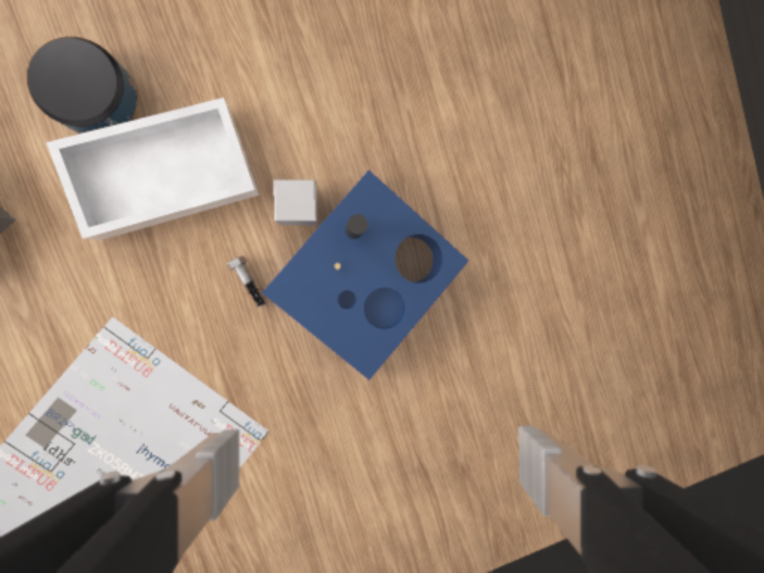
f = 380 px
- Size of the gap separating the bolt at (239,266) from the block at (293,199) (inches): 2 inches
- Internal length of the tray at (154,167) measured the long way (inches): 6 inches
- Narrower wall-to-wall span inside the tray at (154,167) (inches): 3 inches
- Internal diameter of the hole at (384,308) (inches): 2 inches
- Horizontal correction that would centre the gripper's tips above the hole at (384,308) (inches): 2 inches
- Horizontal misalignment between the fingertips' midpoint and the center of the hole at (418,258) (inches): 4 inches
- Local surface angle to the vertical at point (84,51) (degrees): 89°
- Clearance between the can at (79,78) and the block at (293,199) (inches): 6 inches
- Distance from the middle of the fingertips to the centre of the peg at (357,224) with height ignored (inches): 4 inches
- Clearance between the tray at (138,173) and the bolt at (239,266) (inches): 2 inches
